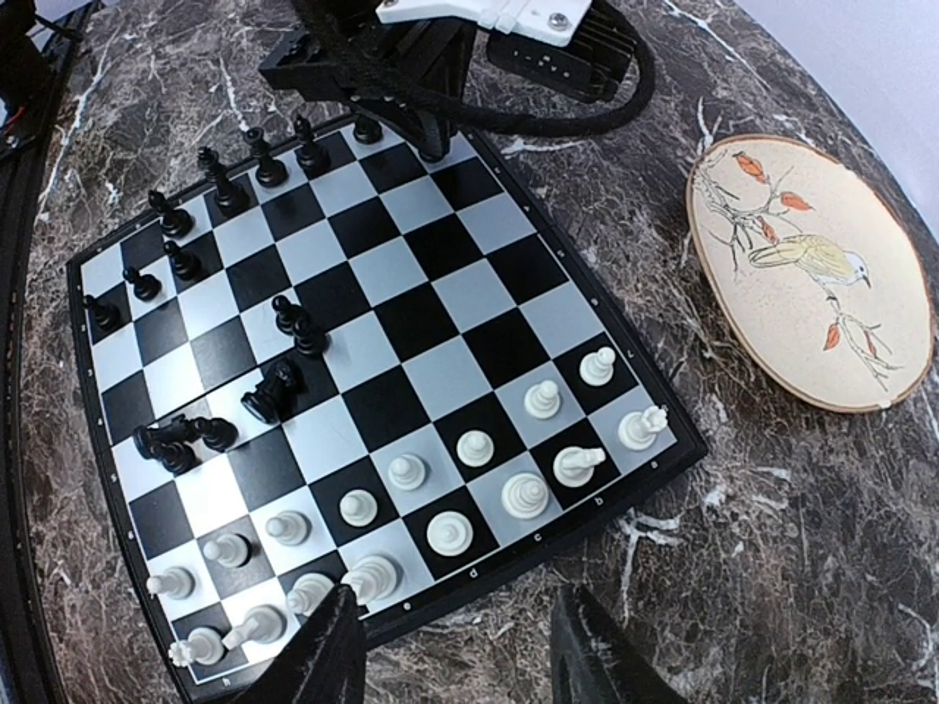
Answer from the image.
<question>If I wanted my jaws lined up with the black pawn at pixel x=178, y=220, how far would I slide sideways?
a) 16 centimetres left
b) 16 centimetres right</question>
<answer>a</answer>
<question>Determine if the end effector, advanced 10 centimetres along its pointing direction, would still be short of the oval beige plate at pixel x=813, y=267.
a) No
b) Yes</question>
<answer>b</answer>
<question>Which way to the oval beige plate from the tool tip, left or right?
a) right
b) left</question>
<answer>a</answer>
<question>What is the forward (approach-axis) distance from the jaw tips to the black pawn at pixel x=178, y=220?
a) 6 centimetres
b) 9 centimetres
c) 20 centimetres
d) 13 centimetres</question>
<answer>c</answer>
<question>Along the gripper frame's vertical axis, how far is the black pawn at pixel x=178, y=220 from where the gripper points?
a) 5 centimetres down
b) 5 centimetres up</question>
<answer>b</answer>
